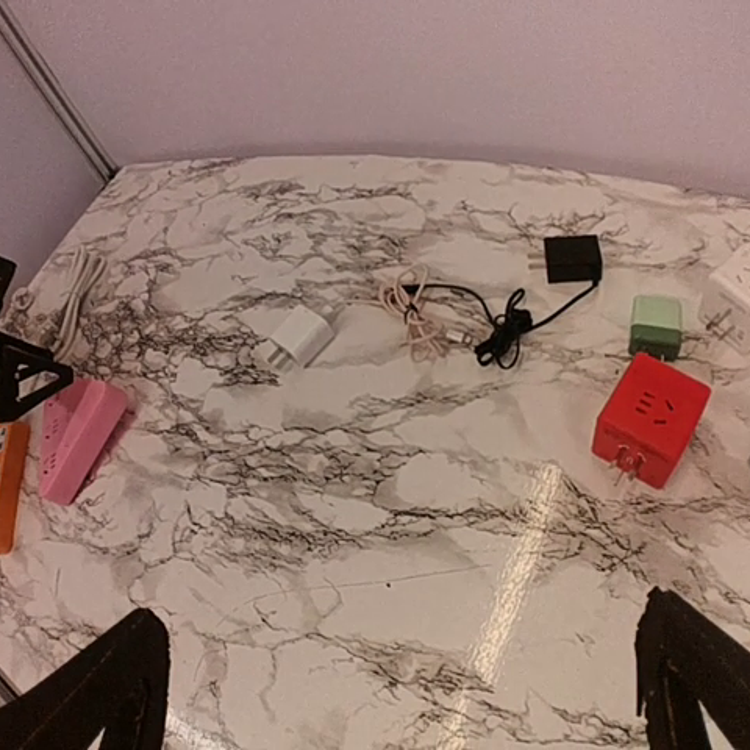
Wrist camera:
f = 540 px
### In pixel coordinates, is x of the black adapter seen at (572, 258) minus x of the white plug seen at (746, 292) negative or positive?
negative

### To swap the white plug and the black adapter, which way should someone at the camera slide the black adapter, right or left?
right

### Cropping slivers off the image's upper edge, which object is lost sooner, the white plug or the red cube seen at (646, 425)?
the white plug

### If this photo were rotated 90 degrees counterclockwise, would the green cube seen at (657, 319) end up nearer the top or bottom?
top

